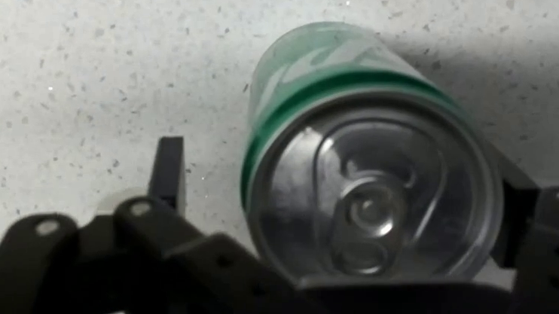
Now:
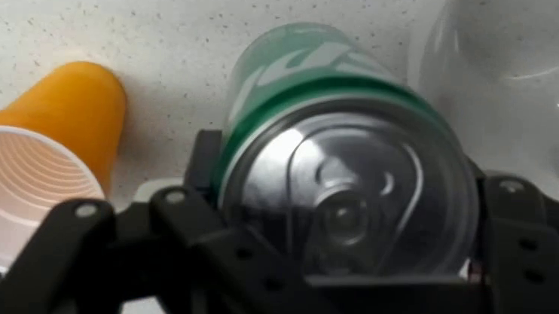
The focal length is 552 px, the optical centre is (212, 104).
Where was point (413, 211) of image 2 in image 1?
moved
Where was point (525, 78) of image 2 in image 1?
out of view
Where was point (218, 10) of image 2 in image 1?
out of view
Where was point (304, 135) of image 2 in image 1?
moved
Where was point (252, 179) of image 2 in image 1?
moved
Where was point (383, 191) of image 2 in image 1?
moved
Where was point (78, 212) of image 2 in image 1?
on the gripper
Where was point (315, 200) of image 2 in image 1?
moved
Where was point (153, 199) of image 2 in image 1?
on the gripper
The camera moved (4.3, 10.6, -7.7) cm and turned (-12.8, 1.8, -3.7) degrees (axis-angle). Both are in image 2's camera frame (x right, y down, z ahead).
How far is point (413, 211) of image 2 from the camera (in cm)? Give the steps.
Same point in image 1: it moved, so can't triangulate
Estimated depth ≈ 12.4 cm
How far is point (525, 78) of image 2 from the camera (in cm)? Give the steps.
Same point in image 1: out of view, so can't triangulate
Estimated depth ≈ 34.9 cm
